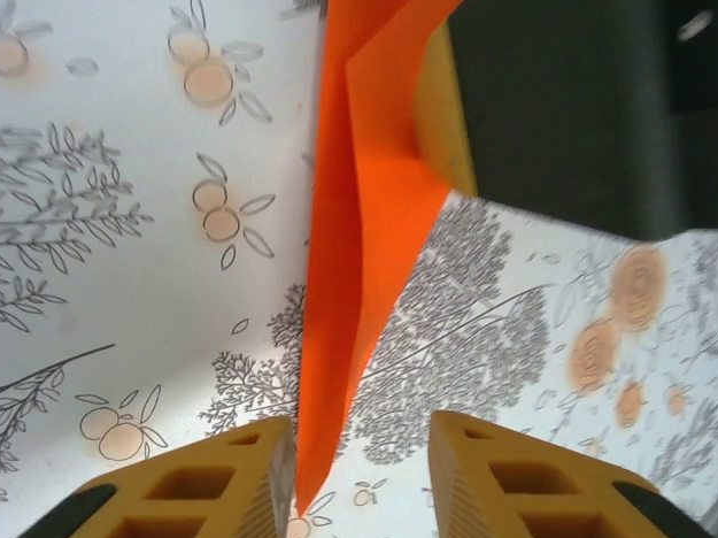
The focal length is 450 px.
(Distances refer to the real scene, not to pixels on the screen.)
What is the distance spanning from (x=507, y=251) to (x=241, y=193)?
9.9 cm

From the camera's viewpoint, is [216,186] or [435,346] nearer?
[216,186]

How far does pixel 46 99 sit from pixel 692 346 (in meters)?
0.284

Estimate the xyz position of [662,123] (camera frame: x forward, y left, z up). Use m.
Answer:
(0.067, -0.045, 0.022)

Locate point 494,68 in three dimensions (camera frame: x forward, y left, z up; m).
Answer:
(0.082, -0.025, 0.037)

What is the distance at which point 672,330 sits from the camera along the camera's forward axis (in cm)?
22.1

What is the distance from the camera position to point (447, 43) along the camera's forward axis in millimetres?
88

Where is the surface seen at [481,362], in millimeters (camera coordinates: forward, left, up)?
(167, -45, -34)

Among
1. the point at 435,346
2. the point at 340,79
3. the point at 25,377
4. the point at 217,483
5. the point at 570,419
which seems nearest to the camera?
the point at 217,483

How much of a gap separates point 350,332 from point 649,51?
0.099 meters

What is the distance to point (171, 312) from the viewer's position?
0.385 ft

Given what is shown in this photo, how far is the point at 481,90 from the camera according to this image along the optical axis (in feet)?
0.281

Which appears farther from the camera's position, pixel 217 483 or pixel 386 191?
pixel 386 191

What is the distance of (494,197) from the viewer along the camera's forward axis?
9.1 centimetres

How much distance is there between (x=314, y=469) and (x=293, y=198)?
0.265 feet

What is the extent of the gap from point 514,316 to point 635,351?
8.0 centimetres

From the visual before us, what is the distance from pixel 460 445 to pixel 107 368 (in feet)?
0.288

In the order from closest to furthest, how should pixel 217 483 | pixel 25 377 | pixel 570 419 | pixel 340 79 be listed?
pixel 217 483
pixel 25 377
pixel 340 79
pixel 570 419

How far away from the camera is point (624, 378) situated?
0.207 meters

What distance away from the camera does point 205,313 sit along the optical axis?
0.121 meters

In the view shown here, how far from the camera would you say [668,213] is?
0.071 metres

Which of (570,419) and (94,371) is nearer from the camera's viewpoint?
(94,371)

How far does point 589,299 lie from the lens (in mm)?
191
